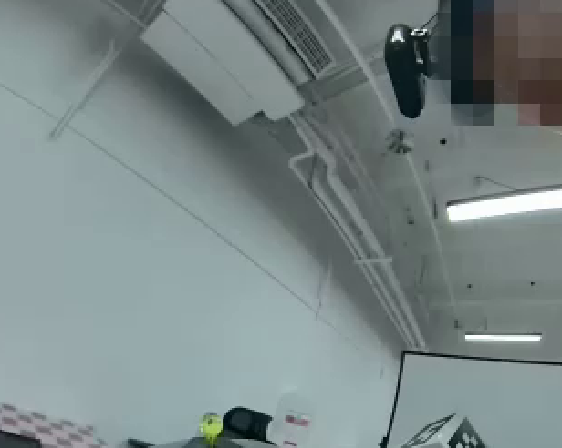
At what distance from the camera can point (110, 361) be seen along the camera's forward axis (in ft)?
3.520

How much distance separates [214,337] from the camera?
1648 mm

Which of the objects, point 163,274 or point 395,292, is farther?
point 395,292

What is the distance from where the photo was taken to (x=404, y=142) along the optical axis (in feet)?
6.055

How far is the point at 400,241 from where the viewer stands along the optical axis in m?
3.987

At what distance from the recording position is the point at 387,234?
115.96 inches

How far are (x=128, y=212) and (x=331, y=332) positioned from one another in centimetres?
240.6

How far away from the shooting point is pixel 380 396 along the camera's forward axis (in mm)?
4002

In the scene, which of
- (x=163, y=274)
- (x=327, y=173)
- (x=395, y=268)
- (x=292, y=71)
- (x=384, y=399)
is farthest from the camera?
(x=384, y=399)

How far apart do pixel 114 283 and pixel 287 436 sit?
1.768 metres

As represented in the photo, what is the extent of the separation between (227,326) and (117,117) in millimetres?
1522

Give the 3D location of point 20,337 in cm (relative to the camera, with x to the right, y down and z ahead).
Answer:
(-111.0, 43.7, 77.9)

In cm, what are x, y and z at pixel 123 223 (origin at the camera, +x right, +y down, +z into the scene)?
(-83.5, -3.9, 134.6)

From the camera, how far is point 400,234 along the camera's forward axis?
154.74 inches

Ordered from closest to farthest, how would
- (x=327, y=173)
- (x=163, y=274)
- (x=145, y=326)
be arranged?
(x=145, y=326) → (x=163, y=274) → (x=327, y=173)

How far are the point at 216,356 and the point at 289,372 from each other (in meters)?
0.883

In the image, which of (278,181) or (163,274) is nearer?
(163,274)

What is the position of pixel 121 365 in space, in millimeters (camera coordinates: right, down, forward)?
(-801, 703, 1115)

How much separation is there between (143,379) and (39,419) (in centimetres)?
59.0

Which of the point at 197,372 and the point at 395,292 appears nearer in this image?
the point at 197,372

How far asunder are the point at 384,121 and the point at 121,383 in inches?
115.04

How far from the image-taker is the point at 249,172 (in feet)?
7.599

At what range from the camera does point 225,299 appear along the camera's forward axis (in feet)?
5.902
